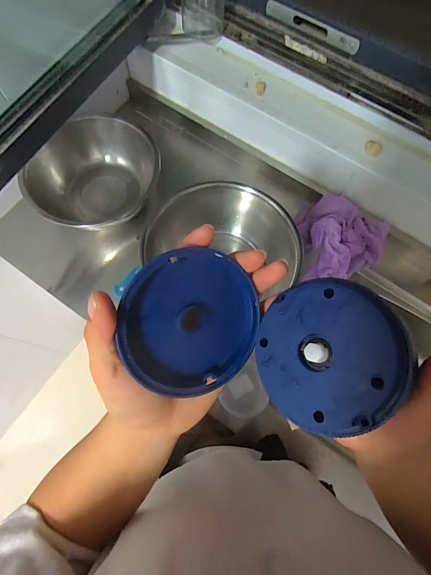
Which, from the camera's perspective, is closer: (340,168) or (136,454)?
(136,454)

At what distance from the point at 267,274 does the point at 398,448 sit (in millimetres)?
138

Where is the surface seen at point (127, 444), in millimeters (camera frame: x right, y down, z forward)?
(-60, 108, 211)

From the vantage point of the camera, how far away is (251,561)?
0.193 metres

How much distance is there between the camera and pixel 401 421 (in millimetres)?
179

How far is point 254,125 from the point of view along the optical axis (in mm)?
621

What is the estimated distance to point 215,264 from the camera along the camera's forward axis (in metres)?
0.188

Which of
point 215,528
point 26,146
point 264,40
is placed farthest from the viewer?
point 264,40

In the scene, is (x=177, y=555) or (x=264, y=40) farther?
(x=264, y=40)

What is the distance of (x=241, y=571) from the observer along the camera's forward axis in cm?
18.6

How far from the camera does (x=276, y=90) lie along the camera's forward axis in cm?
59.7

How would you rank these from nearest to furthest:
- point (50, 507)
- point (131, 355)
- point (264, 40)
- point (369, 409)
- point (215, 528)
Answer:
point (369, 409)
point (131, 355)
point (215, 528)
point (50, 507)
point (264, 40)

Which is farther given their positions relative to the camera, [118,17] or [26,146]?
[118,17]

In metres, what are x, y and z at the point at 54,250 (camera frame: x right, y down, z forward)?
(-0.356, -0.082, 0.671)

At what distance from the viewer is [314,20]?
21.92 inches

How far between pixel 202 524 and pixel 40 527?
0.127 m

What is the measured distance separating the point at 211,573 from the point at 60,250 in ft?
2.153

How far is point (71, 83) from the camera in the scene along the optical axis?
1.559 ft

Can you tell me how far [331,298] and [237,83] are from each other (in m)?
0.610

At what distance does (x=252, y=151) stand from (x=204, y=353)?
59.9cm

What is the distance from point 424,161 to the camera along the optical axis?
0.548 metres

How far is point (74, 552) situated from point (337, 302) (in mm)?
266

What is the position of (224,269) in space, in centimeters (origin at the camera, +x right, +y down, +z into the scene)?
(0.6, -1.1, 19.0)
